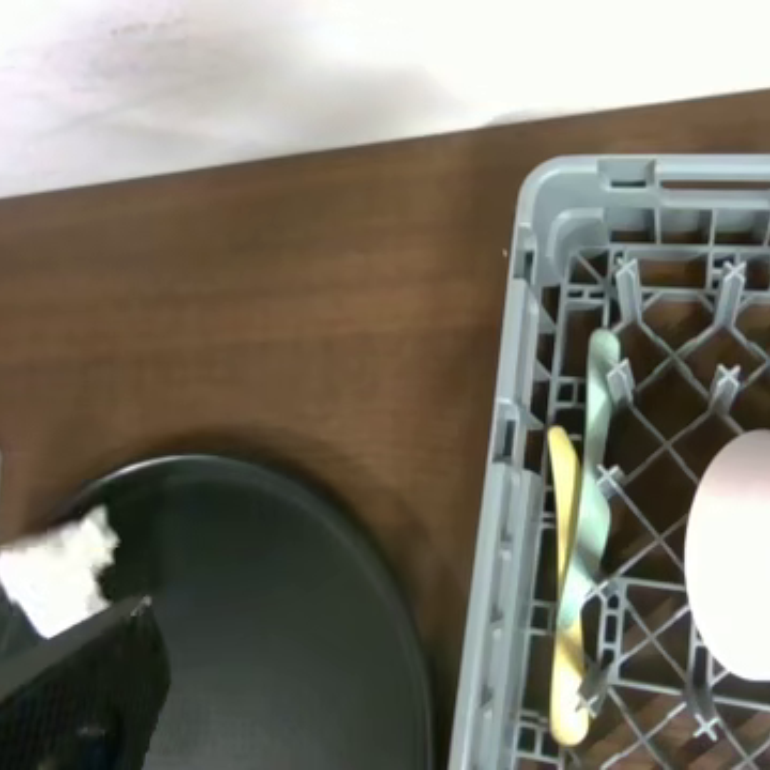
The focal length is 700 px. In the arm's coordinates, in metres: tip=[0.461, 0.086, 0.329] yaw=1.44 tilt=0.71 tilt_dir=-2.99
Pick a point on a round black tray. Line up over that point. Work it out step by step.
Round black tray: at (300, 691)
Spot straight below the gripper: (620, 578)
Error right in the picture ≈ -0.208 m
Error up in the picture ≈ -0.075 m
Picture right, in the arm's axes = (cos(yaw), sin(yaw)) = (cos(1.44), sin(1.44)) = (0.130, 0.991)
Picture up, in the arm's axes = (-sin(yaw), cos(yaw)) = (-0.991, 0.130)
Move = error right * picture right + error up * picture up = -0.208 * (0.130, 0.991) + (-0.075) * (-0.991, 0.130) = (0.047, -0.216) m
New position = tip + move = (0.461, 0.086) + (0.047, -0.216) = (0.508, -0.130) m
Distance to move = sqrt(0.047^2 + (-0.216)^2) = 0.221 m
Lined up before the move (within 0.02 m)? 0.221 >= 0.02, so no
